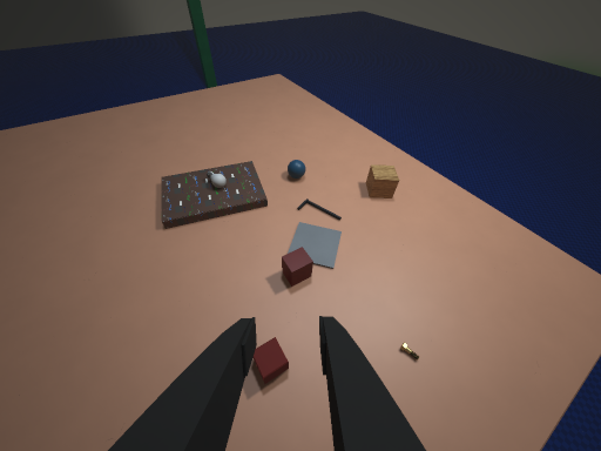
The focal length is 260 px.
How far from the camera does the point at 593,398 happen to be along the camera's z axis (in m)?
0.851

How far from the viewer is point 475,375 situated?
32.0 centimetres

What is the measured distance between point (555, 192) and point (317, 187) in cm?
182.0

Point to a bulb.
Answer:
(216, 179)

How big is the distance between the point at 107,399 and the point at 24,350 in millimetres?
138

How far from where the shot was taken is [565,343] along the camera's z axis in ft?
1.143

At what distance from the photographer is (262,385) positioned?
0.305 m

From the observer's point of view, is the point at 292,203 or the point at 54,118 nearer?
the point at 292,203

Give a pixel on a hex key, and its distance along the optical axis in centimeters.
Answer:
(319, 208), 49.8 centimeters

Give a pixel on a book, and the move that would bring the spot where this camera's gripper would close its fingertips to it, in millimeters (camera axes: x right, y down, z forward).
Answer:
(207, 199), offset (-170, -100, 361)

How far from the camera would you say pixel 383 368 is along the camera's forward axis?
0.322 m

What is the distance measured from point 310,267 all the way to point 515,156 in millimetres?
2127

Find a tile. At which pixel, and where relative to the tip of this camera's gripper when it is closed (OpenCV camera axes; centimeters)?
(317,243), offset (3.6, -1.9, 31.8)

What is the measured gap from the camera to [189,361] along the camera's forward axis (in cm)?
32.0

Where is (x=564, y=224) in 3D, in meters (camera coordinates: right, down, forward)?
(1.412, -0.003, 1.373)

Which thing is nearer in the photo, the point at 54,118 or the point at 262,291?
the point at 262,291

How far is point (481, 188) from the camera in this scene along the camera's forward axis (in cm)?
155.4

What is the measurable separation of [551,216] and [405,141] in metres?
0.957

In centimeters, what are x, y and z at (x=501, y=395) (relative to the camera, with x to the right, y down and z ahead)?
(24.1, 20.3, 30.7)

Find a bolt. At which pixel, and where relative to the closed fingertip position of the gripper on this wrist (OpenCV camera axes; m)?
[409,350], offset (0.146, 0.110, 0.206)

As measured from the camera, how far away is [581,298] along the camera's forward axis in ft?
1.290

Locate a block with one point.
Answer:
(297, 266)

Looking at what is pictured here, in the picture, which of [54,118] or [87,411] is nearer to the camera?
[87,411]
